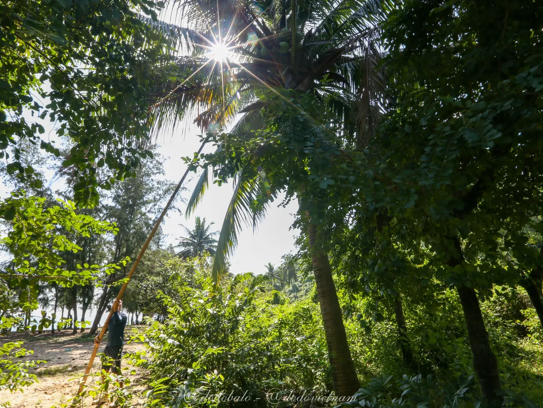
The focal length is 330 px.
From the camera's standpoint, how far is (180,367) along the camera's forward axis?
3731 mm

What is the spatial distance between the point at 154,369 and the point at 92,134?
2895 millimetres

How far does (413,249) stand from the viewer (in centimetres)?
228

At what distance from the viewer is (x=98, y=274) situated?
2.74 meters

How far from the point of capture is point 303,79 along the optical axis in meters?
5.54

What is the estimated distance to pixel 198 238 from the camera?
31194 mm

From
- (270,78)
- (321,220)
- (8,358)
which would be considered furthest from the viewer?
(270,78)

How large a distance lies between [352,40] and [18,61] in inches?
190

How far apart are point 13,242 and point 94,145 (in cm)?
94

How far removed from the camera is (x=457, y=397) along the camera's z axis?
1672 millimetres

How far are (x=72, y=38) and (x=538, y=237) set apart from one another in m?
12.8

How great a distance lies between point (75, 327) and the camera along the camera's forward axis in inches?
118

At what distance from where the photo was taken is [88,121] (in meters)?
2.09

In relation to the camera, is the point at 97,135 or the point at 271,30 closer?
the point at 97,135

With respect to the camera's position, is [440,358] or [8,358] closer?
[8,358]

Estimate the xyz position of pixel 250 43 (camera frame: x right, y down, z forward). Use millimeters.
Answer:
(-364, -2772, 5658)

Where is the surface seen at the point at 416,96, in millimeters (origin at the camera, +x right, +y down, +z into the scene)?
(1039, -766, 2344)

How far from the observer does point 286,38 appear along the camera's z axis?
549 cm

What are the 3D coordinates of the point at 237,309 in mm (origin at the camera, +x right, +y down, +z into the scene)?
(-466, 1449, 4487)

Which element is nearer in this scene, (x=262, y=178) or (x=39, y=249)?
(x=39, y=249)

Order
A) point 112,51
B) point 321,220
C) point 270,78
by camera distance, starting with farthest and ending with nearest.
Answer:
1. point 270,78
2. point 321,220
3. point 112,51

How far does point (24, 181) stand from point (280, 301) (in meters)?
7.84

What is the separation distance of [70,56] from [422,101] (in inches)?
103
